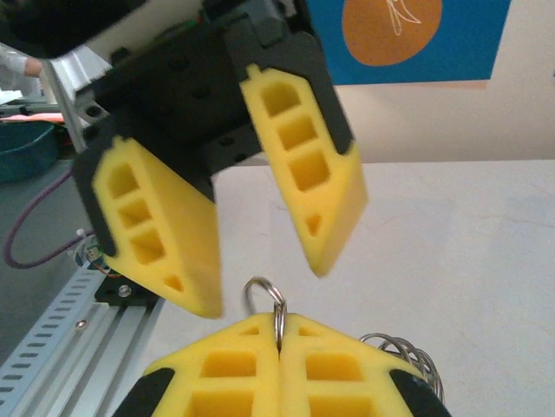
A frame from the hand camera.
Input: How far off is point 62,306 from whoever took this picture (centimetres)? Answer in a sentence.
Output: The distance from the camera to point 62,306 is 37.1 centimetres.
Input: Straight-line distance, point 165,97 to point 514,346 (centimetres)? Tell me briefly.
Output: Straight-line distance, point 165,97 to point 514,346: 34.9 centimetres.
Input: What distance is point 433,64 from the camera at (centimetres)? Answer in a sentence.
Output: Point 433,64 has a depth from the camera of 60.0 centimetres.
